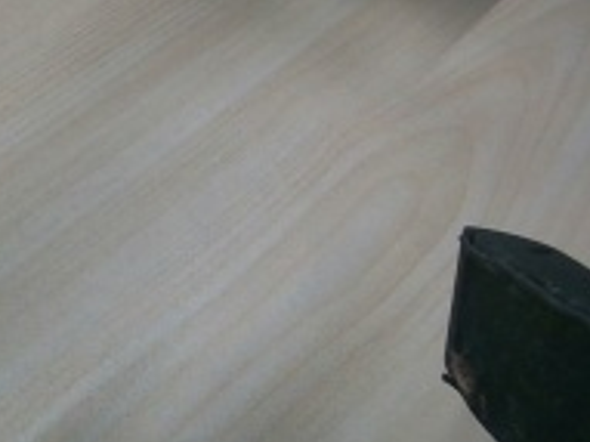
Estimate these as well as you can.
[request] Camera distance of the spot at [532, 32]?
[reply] 21cm.
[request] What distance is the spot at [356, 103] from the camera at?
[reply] 18cm.
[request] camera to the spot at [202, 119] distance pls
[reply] 17cm.
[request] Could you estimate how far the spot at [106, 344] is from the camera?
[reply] 13cm.
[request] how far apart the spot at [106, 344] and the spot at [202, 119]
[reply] 7cm.
